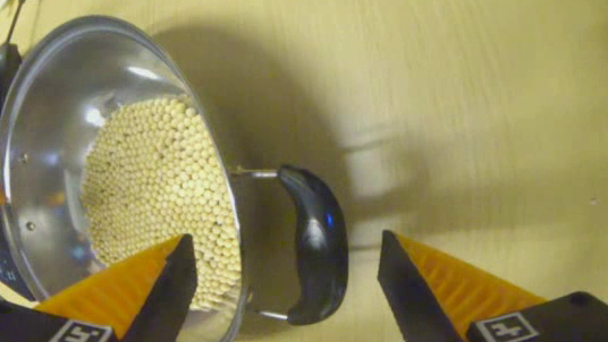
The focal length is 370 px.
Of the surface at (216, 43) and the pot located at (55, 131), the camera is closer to the surface at (216, 43).
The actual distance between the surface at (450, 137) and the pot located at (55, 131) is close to 31.6 cm.
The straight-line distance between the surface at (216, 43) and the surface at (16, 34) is 39.7 cm.
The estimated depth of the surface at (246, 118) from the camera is 23.1 cm.
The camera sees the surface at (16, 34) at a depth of 36.9 cm.
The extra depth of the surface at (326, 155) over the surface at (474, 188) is 3.1 cm.
